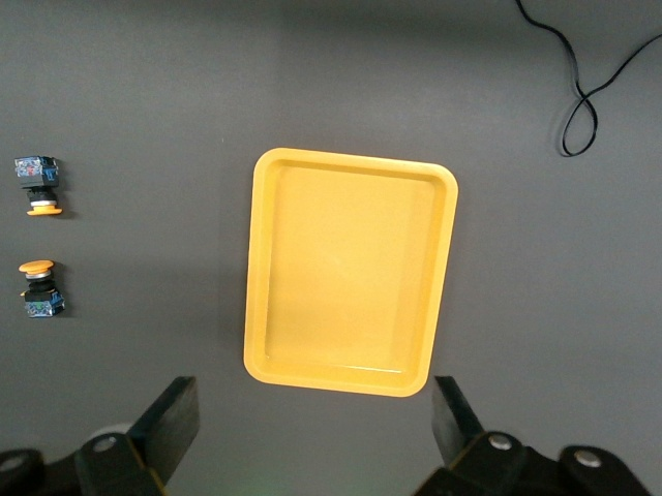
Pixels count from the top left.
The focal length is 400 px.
[request] Could you tell me how far apart the spot at (226, 374) and the spot at (630, 342) really are, in centimetres?
[reply] approx 60.0 centimeters
[request] Could you work out the distance between the spot at (53, 168) and the spot at (549, 439), in centimetres?
[reply] Somewhere around 83.1 centimeters.
[request] The spot at (549, 439) is how far from the camera, in centimetres?
[reply] Maybe 61.5 centimeters.
[request] distance from camera to the spot at (513, 323), in centimetres?
[reply] Its depth is about 57.7 centimeters.
[request] How far back from the lens is the spot at (630, 342), in centimetres?
[reply] It's about 57.7 centimeters away.
